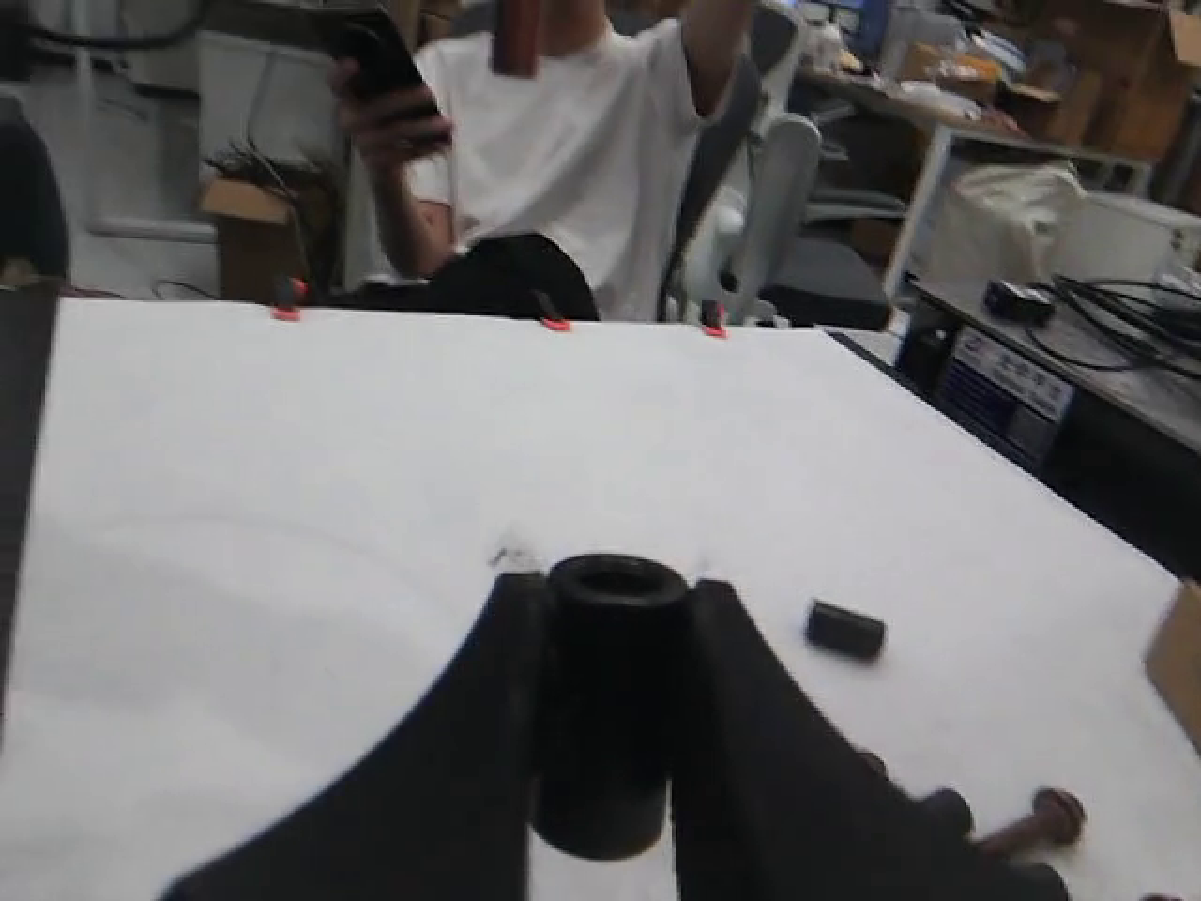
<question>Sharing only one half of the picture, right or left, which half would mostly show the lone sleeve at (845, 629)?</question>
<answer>right</answer>
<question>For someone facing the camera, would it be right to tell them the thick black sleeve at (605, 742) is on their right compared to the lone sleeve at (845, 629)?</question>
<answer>yes</answer>
